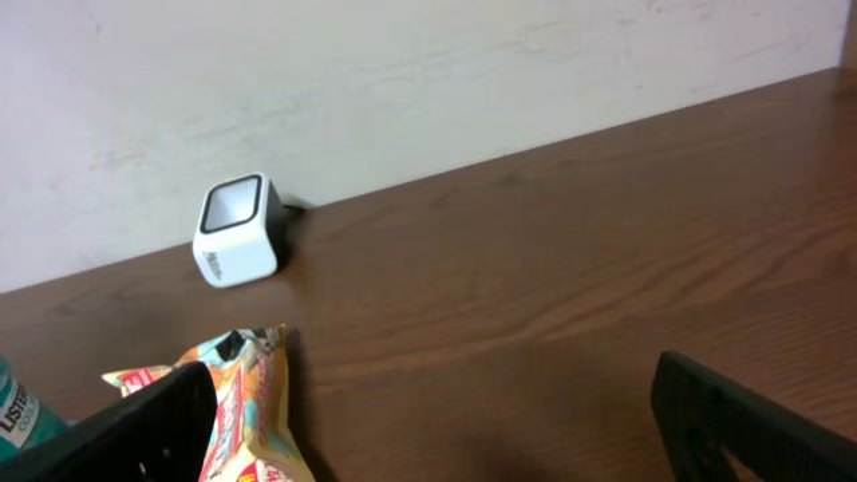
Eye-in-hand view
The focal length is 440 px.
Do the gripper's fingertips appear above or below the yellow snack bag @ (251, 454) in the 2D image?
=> above
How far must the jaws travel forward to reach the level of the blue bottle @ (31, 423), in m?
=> about 0.129 m
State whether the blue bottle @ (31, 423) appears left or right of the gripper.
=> left
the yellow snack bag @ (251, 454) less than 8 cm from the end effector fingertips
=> no
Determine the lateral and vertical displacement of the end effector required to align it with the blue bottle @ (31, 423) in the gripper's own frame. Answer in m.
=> left: 0.253 m; down: 0.152 m
